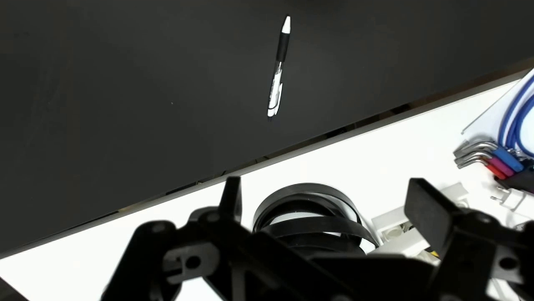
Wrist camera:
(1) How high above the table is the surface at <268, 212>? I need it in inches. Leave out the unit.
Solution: 0.8
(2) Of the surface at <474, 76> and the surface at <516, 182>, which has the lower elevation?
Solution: surface at <474, 76>
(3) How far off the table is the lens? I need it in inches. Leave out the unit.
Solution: 15.9
